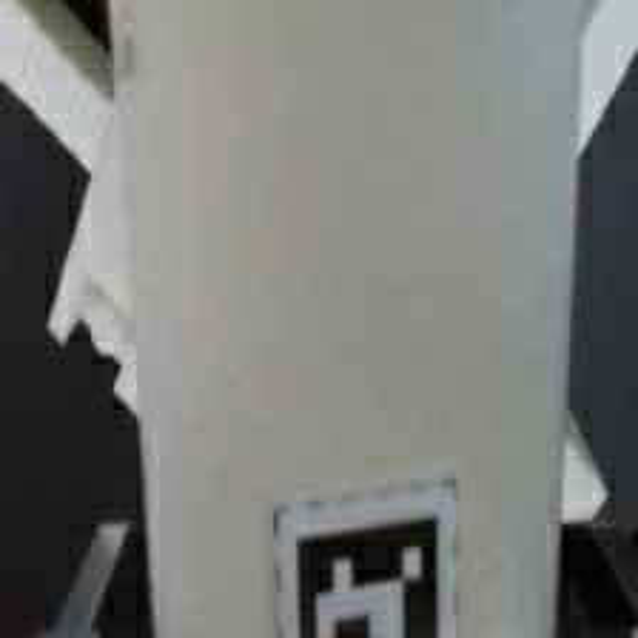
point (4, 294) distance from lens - 25 cm
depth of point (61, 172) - 23 cm
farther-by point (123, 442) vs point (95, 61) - 6 cm
